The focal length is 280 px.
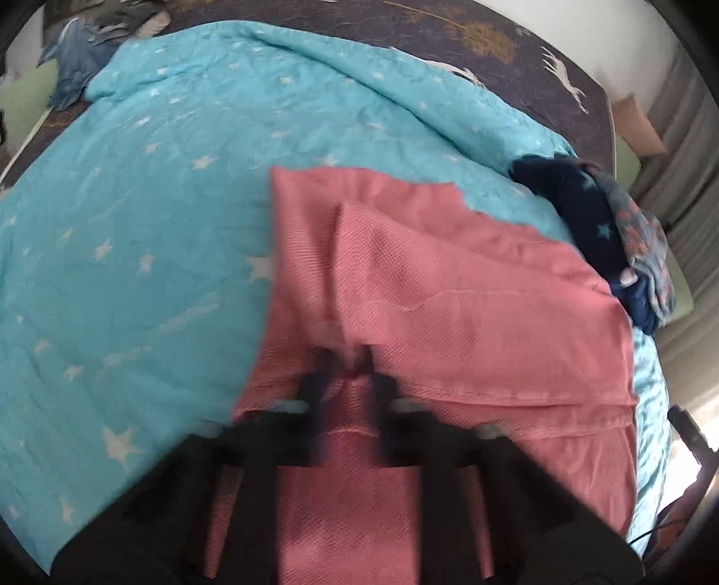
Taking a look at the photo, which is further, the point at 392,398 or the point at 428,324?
the point at 428,324

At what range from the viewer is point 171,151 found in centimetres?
23.9

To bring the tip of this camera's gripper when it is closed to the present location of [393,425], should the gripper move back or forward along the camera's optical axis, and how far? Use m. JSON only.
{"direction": "back", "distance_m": 0.054}

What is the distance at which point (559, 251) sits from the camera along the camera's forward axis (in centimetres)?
22.1

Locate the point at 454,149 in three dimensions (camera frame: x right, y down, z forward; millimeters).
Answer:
(208, -263, 466)

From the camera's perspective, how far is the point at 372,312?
135mm

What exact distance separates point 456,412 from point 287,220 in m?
0.136

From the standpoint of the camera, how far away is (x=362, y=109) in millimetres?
432

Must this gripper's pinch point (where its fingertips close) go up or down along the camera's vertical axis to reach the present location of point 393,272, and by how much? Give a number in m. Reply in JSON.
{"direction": "up", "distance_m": 0.041}

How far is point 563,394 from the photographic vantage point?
0.131 metres

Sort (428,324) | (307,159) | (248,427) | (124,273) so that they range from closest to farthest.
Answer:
(248,427), (428,324), (124,273), (307,159)

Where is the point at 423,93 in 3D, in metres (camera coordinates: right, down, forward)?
(0.156, -0.398, 0.461)

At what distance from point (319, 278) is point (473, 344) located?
9.1 centimetres

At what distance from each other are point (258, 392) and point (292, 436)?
0.044 m

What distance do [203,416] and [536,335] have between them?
202 mm

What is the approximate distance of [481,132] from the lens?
48.1 centimetres

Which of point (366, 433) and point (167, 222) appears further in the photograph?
point (167, 222)

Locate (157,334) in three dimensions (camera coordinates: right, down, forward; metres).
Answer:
(-0.108, 0.028, 0.128)

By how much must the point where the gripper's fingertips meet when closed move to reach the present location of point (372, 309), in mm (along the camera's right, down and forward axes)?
(12, -23, 5)

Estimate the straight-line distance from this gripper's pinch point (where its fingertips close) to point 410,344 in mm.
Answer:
32

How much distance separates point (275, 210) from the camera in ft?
0.519

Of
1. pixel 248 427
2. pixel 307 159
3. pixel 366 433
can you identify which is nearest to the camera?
pixel 248 427

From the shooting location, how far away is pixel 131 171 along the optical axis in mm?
230

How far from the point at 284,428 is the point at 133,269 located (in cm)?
17.5

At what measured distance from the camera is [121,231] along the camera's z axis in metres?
0.188

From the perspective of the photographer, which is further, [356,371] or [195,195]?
[195,195]

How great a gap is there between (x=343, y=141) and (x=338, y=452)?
259 millimetres
